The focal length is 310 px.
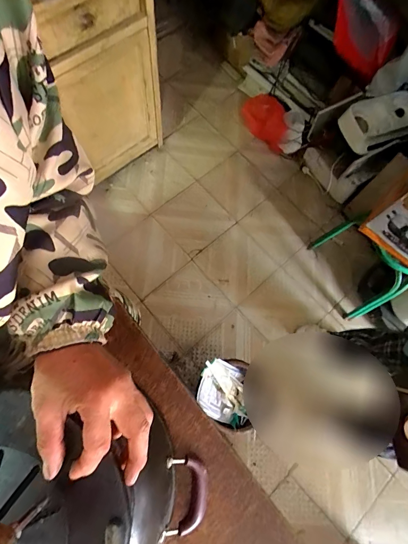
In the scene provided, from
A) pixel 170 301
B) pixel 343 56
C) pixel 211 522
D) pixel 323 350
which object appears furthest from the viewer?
pixel 170 301

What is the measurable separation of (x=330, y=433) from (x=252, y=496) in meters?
0.75

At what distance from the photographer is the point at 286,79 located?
120.2 cm

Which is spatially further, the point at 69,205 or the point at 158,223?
the point at 158,223

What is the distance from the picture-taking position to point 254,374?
122.7cm

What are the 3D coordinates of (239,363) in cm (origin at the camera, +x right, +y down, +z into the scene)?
(12.1, 31.4, 106.8)

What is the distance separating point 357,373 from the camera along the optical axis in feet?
3.56

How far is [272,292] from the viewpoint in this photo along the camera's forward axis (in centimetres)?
134.1

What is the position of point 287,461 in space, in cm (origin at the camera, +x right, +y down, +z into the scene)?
(31.1, 70.4, 116.0)

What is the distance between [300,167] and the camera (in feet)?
4.49

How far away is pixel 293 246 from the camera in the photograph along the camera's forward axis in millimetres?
1372

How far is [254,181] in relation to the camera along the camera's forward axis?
4.643 ft

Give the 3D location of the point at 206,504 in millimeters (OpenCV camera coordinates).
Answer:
(4, 342, 458)

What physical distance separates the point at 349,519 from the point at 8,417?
1.37m

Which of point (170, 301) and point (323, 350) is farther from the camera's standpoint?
point (170, 301)

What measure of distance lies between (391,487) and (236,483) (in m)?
1.11

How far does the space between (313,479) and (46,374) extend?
124.3 centimetres

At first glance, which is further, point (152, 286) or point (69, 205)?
point (152, 286)

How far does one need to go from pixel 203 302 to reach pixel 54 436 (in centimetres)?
104.9

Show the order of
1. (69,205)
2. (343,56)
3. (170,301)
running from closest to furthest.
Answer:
(69,205), (343,56), (170,301)

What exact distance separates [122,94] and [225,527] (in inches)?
48.77

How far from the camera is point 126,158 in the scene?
139.3cm

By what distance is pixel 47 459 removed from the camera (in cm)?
27.8
